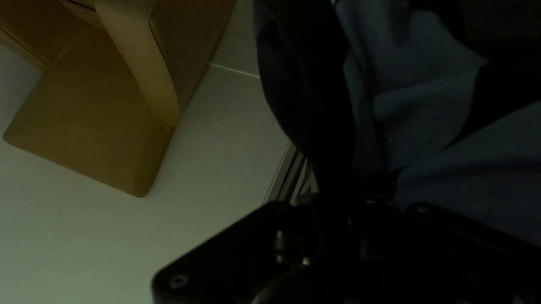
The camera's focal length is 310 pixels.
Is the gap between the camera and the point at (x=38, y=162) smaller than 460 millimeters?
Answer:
No
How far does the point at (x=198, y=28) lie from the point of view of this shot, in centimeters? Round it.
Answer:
86 centimeters
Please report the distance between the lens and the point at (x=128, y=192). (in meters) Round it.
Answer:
1.08 meters
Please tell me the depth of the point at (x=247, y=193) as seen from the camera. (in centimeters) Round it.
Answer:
116 centimeters
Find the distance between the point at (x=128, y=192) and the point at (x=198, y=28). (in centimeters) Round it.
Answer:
61 centimeters
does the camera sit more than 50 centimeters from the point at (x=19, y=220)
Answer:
Yes
